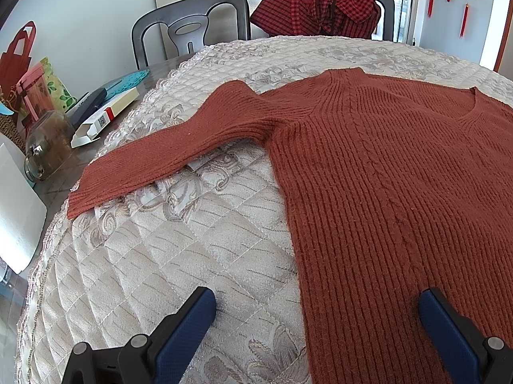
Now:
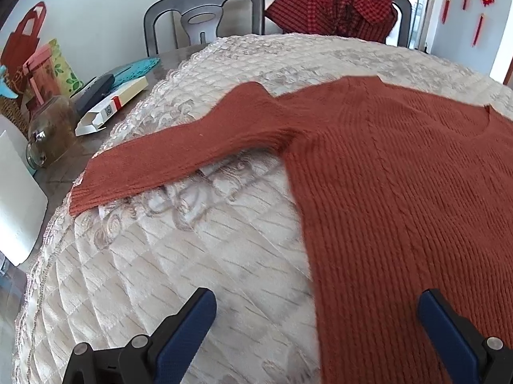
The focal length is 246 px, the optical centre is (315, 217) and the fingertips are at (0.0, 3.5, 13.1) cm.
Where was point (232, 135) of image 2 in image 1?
[217, 130]
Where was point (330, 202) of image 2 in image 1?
[312, 182]
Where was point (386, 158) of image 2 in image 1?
[368, 140]
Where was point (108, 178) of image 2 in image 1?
[103, 181]
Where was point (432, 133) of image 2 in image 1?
[416, 115]
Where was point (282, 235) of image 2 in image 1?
[266, 218]
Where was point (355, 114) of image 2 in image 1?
[337, 103]
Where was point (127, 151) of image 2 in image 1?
[120, 155]
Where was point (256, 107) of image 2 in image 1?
[240, 103]
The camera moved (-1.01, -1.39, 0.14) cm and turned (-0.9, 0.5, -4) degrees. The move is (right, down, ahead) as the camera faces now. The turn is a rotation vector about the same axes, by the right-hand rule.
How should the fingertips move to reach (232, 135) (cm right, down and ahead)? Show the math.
In image 1: (217, 130)
Lens distortion: too large to triangulate
Depth ≈ 16.2 cm
Right of the camera ≈ -5.9 cm
Down from the camera ≈ -5.9 cm
Offset = (right, down, depth) - fingertips = (-5.9, -5.9, 16.2) - (0.0, 3.5, 13.1) = (-5.9, -9.4, 3.1) cm
Between the fingers? no
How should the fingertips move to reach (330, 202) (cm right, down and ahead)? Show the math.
In image 1: (312, 182)
Lens distortion: small
With the camera's turn undone = (312, 182) rotated by (0.9, -0.5, 4) degrees = (312, 178)
Shift in y = 178 - 202 = -24 px
Pixels from centre = 178 - 217 = -39 px
Depth = (focal length × move down - pixels from centre × move ahead) / shift = (246 × (-1.39) - (-39) × 0.14) / (-24) = (-341.94 - (-5.46)) / (-24) = -336.48 / (-24) = 14.0 cm
Right of the camera = (x - centre x) × depth / focal length = (330 - 315) × 14.0 / 246 = 0.9 cm
Down from the camera = (y - centre y) × depth / focal length = (202 - 217) × 14.0 / 246 = -0.9 cm
Offset = (right, down, depth) - fingertips = (0.9, -0.9, 14.0) - (0.0, 3.5, 13.1) = (0.9, -4.4, 0.9) cm
Between the fingers? no
